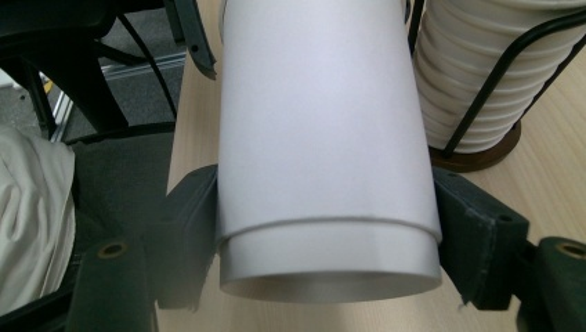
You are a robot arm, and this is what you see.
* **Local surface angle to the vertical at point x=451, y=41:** 4°
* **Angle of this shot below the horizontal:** 60°
